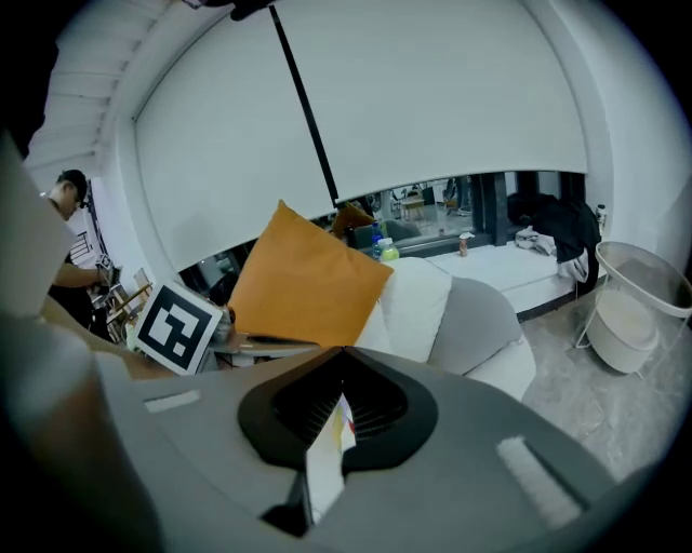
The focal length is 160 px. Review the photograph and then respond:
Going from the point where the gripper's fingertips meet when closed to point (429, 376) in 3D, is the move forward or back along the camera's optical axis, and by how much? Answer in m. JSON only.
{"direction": "back", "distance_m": 0.038}

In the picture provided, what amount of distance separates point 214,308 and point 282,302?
10.21 inches

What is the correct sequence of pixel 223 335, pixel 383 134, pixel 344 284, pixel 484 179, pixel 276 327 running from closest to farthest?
pixel 223 335
pixel 276 327
pixel 344 284
pixel 383 134
pixel 484 179

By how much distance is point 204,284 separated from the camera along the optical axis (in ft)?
4.916

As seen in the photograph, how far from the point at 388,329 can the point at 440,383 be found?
0.467m

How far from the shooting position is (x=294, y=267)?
0.372 m

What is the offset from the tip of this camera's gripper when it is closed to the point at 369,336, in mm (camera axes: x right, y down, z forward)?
(89, 153, 403)

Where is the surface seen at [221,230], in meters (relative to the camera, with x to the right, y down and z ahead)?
(-0.785, -0.272, 0.887)

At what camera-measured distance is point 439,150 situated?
0.542 metres

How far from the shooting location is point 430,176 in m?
0.597

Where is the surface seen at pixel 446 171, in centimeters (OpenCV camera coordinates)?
(43.9, -44.0, 57.3)

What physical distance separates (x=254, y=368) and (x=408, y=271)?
0.475m

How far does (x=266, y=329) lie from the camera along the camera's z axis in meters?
0.343

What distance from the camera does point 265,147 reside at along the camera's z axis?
2.102 ft

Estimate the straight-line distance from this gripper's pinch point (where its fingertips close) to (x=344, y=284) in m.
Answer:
0.300

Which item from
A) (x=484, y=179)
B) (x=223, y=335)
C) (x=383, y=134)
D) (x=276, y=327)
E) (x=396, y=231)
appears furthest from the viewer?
(x=396, y=231)

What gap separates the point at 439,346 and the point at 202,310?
1.868 feet

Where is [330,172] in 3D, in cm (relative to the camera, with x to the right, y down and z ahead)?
(-6.1, -45.0, 66.3)

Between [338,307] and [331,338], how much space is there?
0.083 meters

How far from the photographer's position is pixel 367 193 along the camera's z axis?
0.681 m

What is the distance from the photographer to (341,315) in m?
0.401

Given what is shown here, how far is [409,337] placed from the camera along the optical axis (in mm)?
481

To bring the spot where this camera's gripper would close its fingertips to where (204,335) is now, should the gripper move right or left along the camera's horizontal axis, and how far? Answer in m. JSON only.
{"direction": "left", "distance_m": 0.096}

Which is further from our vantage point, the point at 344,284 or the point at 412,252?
the point at 412,252

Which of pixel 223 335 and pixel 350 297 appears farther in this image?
pixel 350 297

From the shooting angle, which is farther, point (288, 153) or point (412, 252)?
point (412, 252)

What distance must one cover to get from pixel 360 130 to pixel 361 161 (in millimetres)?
140
